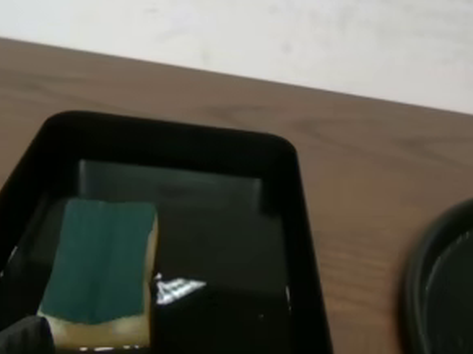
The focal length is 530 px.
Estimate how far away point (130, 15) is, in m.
0.570
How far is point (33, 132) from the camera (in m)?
0.444
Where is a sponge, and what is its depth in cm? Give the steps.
Position in the image: (96, 304)
Edges: (52, 271), (149, 278)
Span in pixels = √((149 − 52)² + (278 − 271)²) = 97 px
Physical span ≈ 5.3 cm
Depth = focal length × physical span ÷ span in pixels = 530 × 5.3 ÷ 97 = 29.0 cm
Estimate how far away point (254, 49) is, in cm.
59.0
